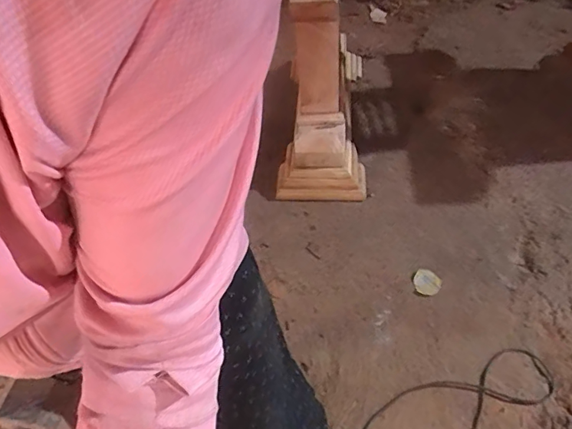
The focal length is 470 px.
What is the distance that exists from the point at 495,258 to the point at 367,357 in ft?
1.614

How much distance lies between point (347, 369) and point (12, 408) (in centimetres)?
84.1

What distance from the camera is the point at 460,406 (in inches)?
44.57

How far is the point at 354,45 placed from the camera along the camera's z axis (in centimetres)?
196.3

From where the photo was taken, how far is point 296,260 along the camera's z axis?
1424mm

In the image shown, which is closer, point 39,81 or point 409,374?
point 39,81

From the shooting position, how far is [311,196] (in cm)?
153.6

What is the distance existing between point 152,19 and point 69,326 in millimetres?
283

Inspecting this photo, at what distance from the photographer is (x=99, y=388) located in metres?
0.299

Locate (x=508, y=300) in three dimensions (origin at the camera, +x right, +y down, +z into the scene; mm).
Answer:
(605, 235, 1264)

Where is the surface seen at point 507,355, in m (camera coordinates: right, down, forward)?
(0.564, 0.360, 1.186)

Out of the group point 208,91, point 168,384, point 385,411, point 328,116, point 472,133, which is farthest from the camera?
point 472,133

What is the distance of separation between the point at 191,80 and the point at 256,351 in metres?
0.457

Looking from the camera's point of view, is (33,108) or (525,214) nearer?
(33,108)

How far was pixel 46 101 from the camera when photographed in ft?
0.505

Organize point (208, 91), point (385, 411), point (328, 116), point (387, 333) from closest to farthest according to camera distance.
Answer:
point (208, 91), point (385, 411), point (387, 333), point (328, 116)

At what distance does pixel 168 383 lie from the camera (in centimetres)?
29.0

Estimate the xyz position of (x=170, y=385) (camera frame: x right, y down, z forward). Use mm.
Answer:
(-72, 106, 288)

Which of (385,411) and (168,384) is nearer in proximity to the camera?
(168,384)

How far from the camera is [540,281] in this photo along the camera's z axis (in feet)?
4.329

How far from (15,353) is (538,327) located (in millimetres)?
1252

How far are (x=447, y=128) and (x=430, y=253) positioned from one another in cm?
51.4

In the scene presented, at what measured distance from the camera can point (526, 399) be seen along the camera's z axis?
1.123 meters
